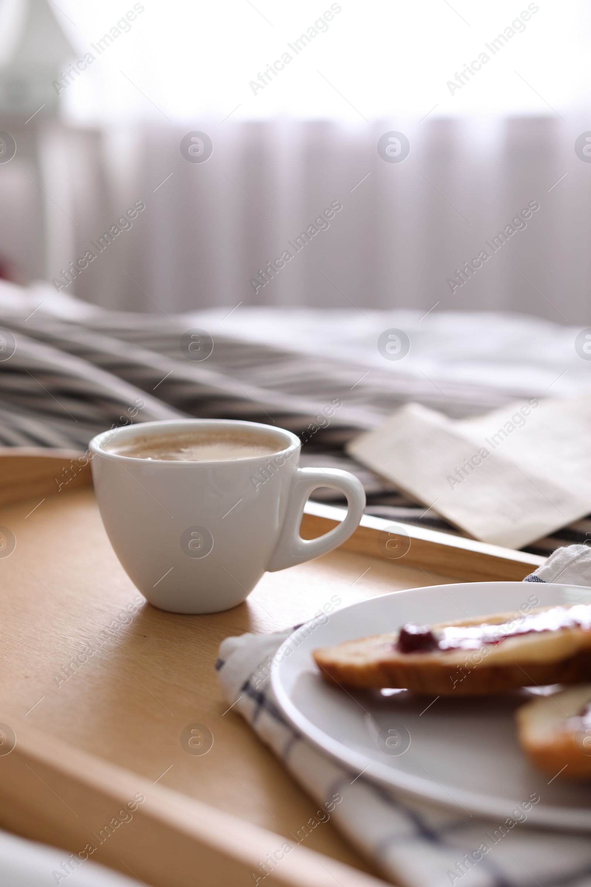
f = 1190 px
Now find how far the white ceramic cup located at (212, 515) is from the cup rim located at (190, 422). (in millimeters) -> About 65 mm.
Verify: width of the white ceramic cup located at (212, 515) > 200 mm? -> No.
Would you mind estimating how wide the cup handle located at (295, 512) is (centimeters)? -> About 2.8 cm.
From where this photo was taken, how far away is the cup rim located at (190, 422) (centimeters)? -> About 50.1 cm.
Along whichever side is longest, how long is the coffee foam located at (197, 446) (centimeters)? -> About 7.3 cm.
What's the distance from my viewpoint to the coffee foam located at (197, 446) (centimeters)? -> About 49.1 cm.
